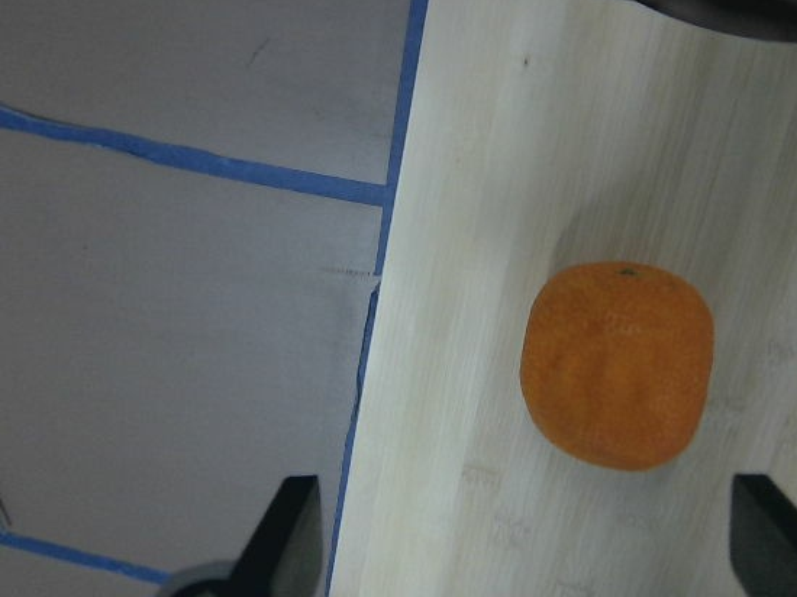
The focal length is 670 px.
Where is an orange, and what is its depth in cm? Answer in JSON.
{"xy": [619, 335], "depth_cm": 22.9}
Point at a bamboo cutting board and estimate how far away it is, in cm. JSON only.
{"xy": [587, 126], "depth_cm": 27.6}
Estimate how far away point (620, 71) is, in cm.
27.0
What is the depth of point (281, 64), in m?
0.293
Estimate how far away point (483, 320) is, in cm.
30.2
